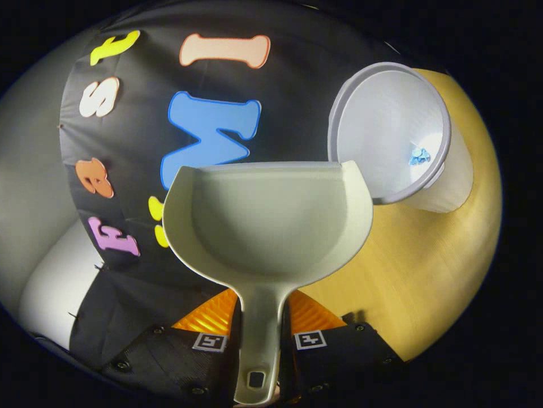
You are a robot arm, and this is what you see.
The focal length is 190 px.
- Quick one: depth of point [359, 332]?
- 60 mm from the camera.
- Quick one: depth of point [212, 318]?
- 84 mm from the camera.
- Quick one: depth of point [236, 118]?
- 482 mm from the camera.
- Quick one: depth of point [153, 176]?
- 538 mm from the camera.
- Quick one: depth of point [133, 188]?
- 550 mm from the camera.
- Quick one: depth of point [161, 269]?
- 781 mm from the camera.
